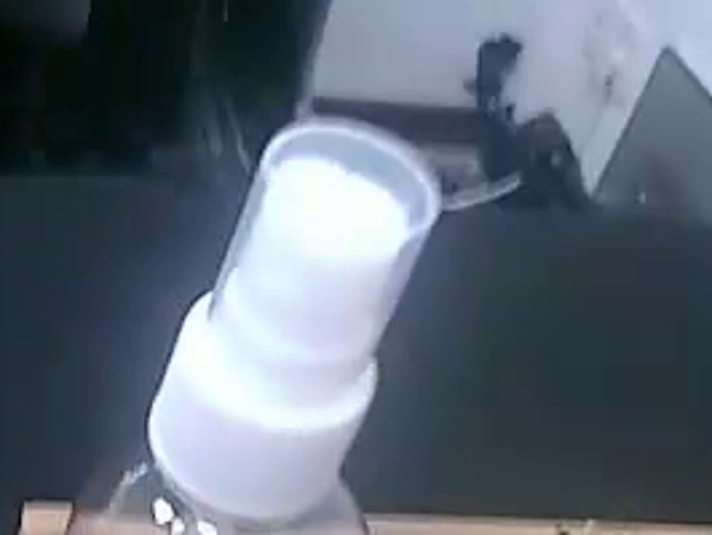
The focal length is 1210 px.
Say which is more distant from the camera: the surface at <480, 33> or the surface at <539, 351>.
the surface at <480, 33>
how far past the surface at <475, 517> is the surface at <651, 148>, depth-wise
106.4 centimeters
What's the depth to the surface at <9, 472>?
28.3 centimeters
The surface at <461, 65> or the surface at <633, 303>, which one's closer?
the surface at <633, 303>
How long would a straight line from the surface at <539, 351> to the surface at <651, 148> be?
104.7 centimeters
How distant is the surface at <475, 517> from the surface at <461, 65>?
139.8 centimeters
How much is the distance from the surface at <480, 33> to the surface at <633, 303>?
128.9 centimeters
